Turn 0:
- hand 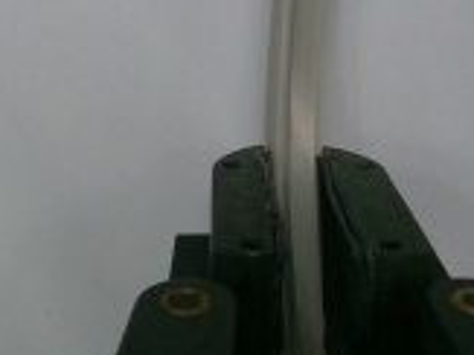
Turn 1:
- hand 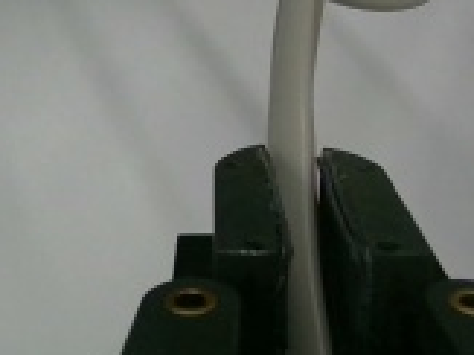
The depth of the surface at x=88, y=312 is 23.9 centimeters.
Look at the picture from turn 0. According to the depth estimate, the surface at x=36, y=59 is 12.9 centimeters from the camera.
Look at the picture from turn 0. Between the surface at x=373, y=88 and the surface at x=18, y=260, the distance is 7.2 centimeters.
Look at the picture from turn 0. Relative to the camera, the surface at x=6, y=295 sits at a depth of 11.2 centimeters.
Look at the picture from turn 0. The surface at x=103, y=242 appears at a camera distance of 10.2 centimeters.
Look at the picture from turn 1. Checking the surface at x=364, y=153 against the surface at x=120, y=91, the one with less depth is the surface at x=364, y=153.
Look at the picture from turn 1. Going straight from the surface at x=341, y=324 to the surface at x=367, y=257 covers 1.2 centimeters.
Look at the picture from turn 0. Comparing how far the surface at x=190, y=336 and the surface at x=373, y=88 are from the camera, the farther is the surface at x=373, y=88.
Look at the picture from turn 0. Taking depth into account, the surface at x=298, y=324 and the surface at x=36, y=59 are 7.8 centimeters apart.
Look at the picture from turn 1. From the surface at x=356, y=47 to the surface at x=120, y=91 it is 11.1 centimeters.
